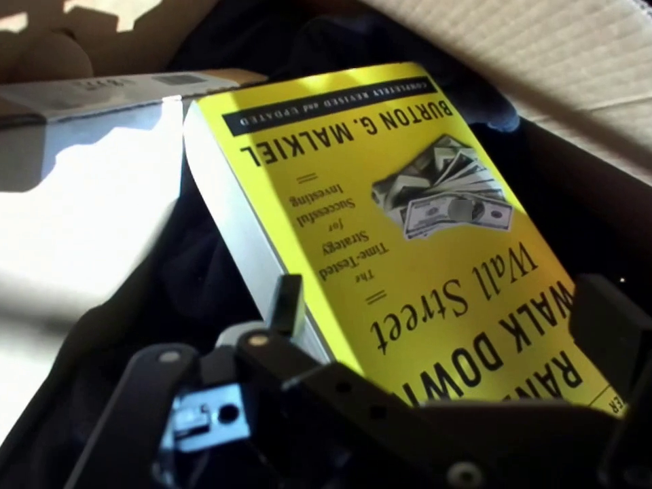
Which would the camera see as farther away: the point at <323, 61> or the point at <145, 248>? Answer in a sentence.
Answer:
As for the point at <323, 61> and the point at <145, 248>, the farther away is the point at <323, 61>.
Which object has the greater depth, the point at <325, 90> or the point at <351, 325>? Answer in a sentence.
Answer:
Depth comparison of the point at <325, 90> and the point at <351, 325>: the farther is the point at <325, 90>.
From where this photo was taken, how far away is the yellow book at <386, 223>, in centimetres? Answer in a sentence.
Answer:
The yellow book at <386, 223> sits 21.3 cm from the camera.
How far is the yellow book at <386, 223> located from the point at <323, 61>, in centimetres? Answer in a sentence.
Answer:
A string stretched from the yellow book at <386, 223> to the point at <323, 61> would measure 10.7 cm.
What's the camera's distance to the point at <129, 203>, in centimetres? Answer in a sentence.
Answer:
The distance from the camera to the point at <129, 203> comes out to 21.0 cm.
